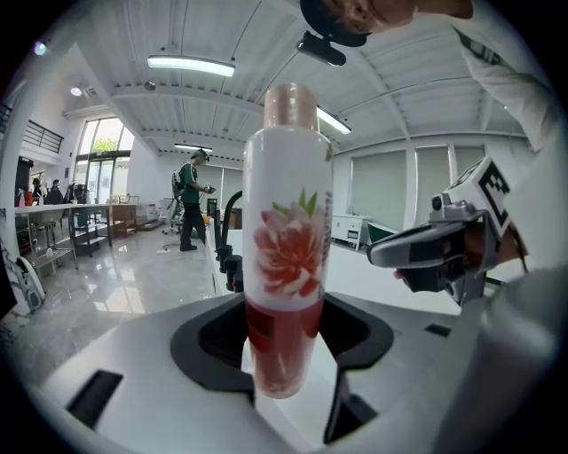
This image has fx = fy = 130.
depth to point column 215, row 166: 5115 mm
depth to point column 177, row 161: 4191 mm
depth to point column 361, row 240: 3254 mm
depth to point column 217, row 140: 3716 mm
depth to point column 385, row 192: 3039 mm
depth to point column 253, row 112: 2239 mm
